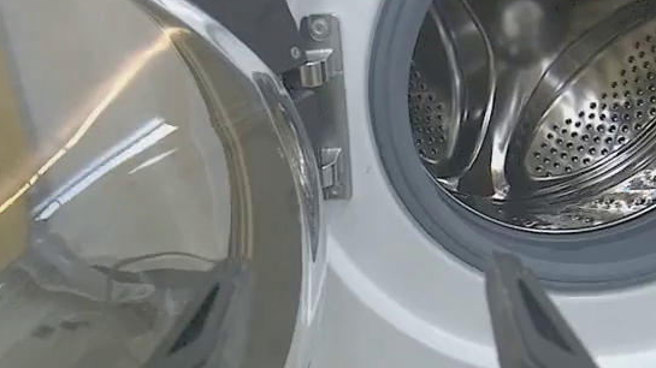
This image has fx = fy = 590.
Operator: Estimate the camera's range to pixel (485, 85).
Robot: 0.791 meters
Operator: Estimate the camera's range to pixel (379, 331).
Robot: 0.497 meters
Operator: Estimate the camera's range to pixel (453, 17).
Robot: 0.764 meters
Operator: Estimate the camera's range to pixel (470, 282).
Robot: 0.487 meters
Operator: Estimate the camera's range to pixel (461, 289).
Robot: 0.491 meters
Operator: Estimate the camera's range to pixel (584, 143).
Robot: 0.769 meters
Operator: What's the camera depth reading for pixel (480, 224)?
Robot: 0.489 meters
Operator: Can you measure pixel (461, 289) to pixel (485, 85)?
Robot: 0.386 meters
